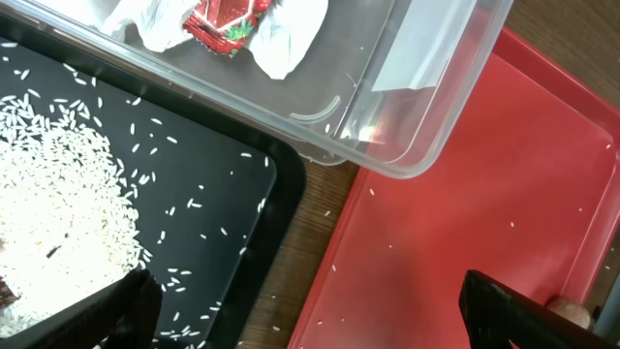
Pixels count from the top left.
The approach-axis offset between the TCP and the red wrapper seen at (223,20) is 13.0 cm.
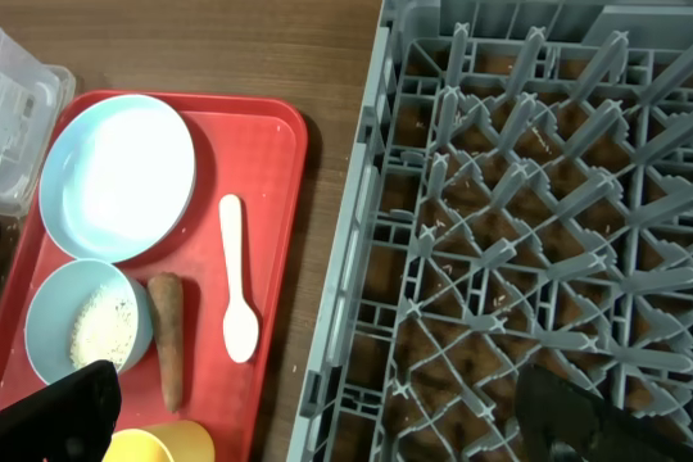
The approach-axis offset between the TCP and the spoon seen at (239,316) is 24.0 cm.
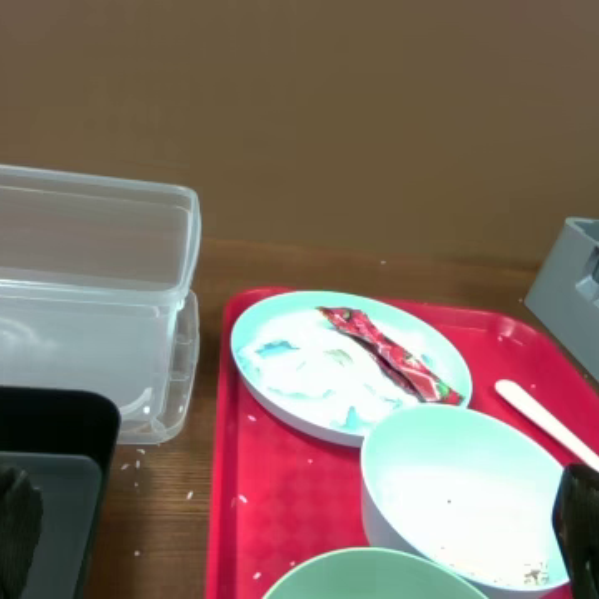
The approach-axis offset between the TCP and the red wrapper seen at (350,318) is 33.8 cm.
